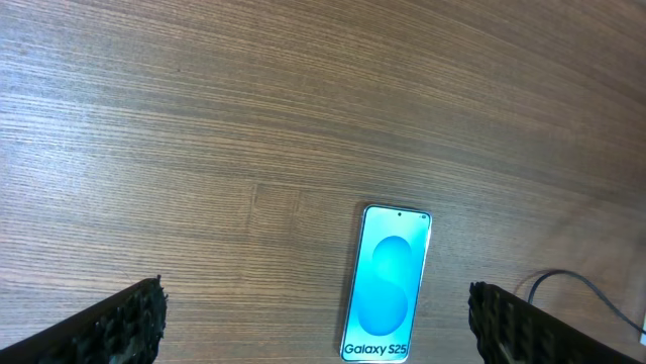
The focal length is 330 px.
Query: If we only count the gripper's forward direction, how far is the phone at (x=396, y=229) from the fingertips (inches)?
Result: The phone at (x=396, y=229): 7.2 in.
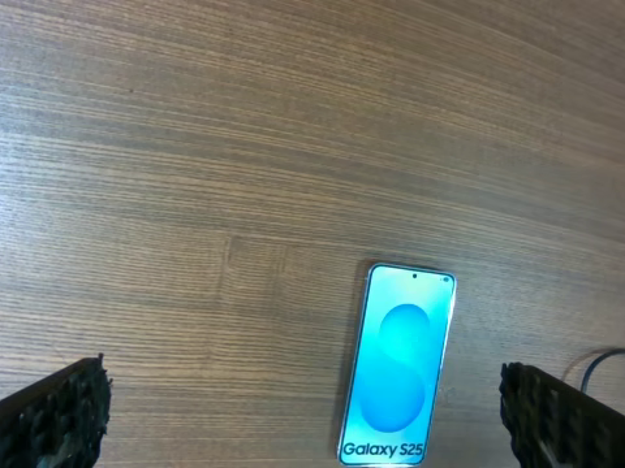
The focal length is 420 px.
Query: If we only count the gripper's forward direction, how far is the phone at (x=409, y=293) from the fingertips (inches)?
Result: The phone at (x=409, y=293): 7.2 in.
